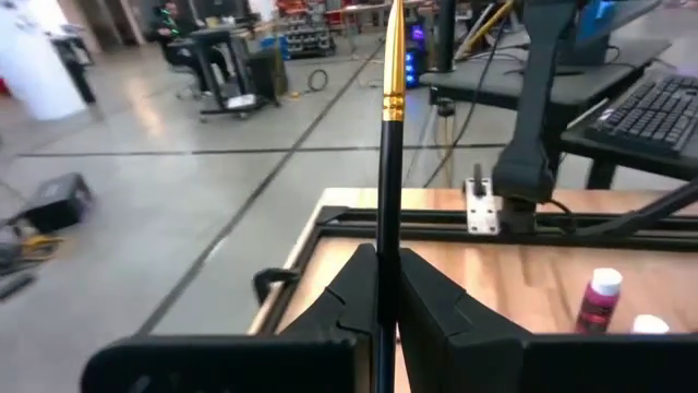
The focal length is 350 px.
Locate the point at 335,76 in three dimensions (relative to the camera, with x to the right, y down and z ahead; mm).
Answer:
(-231, -1694, 4873)

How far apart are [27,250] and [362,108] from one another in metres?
2.970

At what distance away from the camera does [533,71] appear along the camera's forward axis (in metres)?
0.520

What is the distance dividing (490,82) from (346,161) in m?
1.935

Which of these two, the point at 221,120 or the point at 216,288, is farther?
the point at 221,120

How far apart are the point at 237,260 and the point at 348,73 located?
370.6 centimetres

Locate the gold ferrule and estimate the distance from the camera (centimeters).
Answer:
(393, 105), 9.7 centimeters

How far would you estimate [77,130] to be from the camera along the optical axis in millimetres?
4315

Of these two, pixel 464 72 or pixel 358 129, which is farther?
pixel 358 129

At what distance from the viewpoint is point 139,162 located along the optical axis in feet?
10.823

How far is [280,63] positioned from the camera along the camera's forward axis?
4.271 m

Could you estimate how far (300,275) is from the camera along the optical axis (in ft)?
2.012

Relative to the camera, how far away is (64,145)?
12.882ft

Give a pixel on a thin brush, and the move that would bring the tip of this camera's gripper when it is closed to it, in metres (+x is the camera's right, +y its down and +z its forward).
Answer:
(392,143), offset (0.001, -0.034, -0.013)

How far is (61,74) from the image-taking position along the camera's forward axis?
4.532 meters

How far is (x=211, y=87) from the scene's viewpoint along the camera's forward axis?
3.955 metres

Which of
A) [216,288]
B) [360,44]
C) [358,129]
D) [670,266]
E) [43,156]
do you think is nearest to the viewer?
[670,266]

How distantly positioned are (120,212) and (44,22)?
371.4 centimetres

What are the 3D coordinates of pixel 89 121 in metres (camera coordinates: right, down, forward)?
(-3.418, -1.018, 4.559)
